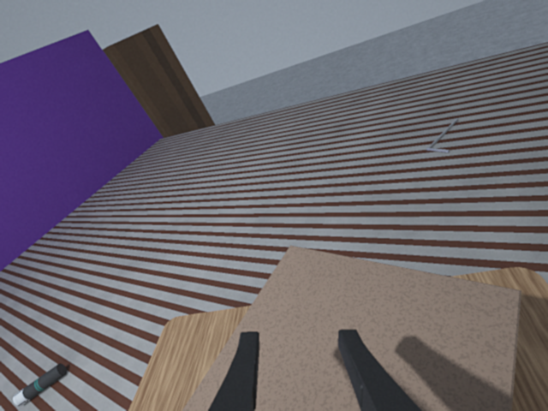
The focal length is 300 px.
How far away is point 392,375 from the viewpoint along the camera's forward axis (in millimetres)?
140

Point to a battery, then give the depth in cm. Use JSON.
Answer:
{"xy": [39, 384], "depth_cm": 31.6}

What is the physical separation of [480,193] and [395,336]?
0.687ft

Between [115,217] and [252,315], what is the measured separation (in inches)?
21.21

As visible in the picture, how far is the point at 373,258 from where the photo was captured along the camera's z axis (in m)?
0.280

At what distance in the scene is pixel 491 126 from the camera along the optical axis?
0.356m

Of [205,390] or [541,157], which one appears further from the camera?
[541,157]

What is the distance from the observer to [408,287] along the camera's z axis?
16.9 cm

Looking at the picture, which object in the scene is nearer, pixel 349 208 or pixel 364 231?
pixel 364 231

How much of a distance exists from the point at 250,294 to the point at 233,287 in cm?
2.8

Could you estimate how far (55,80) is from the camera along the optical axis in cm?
75.4

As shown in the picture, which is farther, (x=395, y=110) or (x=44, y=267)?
(x=44, y=267)

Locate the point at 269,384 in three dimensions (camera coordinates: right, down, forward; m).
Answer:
(-0.003, 0.097, 0.159)

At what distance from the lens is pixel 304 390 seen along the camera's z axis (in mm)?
150

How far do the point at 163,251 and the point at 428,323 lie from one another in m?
0.380

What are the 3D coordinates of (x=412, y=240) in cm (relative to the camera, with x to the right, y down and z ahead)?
(13.0, 3.3, 27.8)

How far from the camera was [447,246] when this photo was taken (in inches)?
10.17

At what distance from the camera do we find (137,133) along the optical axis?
36.81 inches

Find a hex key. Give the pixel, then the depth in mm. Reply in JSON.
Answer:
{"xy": [439, 137], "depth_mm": 376}
